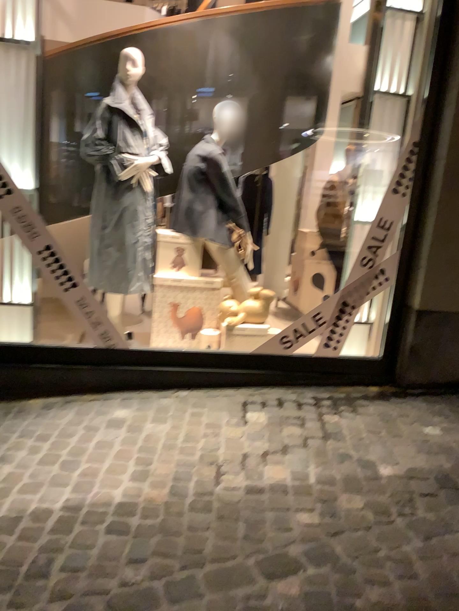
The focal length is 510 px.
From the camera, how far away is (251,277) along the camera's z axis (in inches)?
137

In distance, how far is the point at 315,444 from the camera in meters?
2.62

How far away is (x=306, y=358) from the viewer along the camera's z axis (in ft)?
10.6

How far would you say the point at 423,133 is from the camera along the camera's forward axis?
306cm

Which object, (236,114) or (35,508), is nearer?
(35,508)

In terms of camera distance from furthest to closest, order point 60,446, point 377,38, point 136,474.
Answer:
point 377,38 > point 60,446 > point 136,474

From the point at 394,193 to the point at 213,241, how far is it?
3.92ft

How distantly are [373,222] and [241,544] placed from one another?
2047mm

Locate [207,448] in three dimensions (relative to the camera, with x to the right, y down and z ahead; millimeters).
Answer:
(-103, 748, 2531)

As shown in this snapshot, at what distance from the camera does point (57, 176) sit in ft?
11.4

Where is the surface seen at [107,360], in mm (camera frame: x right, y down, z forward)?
(-718, 366, 3016)

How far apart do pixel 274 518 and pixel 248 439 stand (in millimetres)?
627

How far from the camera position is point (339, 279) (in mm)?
3197

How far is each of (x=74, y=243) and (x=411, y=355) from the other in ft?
10.2

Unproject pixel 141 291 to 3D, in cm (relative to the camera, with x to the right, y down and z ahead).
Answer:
(-58, -5, 336)

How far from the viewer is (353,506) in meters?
2.12

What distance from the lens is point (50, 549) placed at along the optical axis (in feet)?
6.02

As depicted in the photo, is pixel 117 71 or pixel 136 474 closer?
pixel 136 474

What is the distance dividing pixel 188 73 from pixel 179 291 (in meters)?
1.51

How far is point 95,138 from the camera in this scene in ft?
10.4

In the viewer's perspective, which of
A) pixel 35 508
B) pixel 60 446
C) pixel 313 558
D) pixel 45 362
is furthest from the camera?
pixel 45 362

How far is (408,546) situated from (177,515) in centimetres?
89

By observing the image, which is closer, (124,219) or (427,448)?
(427,448)
